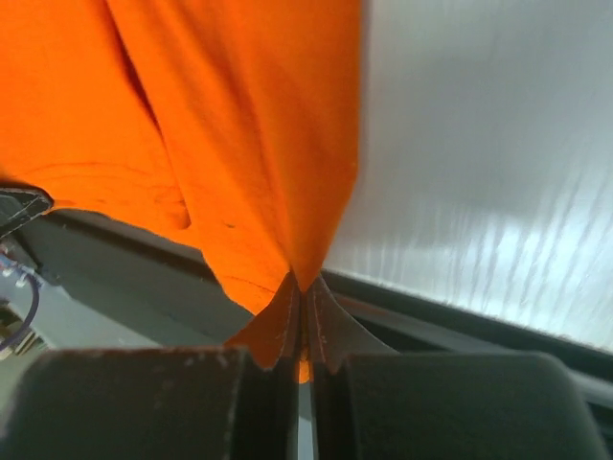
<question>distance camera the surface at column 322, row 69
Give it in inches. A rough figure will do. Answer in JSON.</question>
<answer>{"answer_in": 4}</answer>
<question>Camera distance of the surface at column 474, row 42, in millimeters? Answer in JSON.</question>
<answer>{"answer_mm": 78}</answer>
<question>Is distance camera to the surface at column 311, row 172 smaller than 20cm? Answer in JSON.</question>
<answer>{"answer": true}</answer>
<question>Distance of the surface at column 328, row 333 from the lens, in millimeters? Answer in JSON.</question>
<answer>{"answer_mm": 84}</answer>
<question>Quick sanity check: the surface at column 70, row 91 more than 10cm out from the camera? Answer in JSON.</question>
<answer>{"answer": true}</answer>
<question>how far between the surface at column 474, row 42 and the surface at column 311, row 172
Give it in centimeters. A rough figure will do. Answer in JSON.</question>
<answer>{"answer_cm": 6}</answer>
